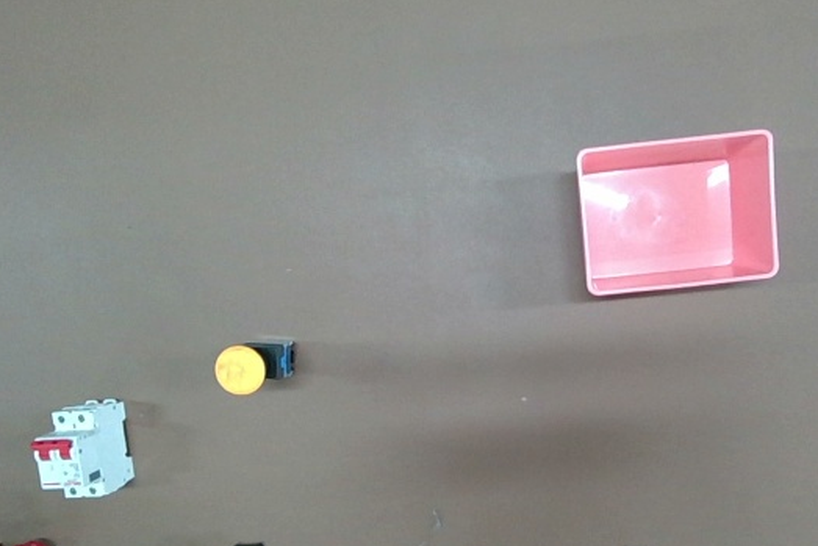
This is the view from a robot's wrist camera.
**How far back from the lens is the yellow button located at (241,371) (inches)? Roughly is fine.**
18 in.

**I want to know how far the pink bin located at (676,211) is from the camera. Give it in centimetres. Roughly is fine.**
52 cm.

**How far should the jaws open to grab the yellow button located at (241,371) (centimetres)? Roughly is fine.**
4 cm.

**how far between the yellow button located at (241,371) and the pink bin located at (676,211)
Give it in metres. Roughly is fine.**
0.38 m.

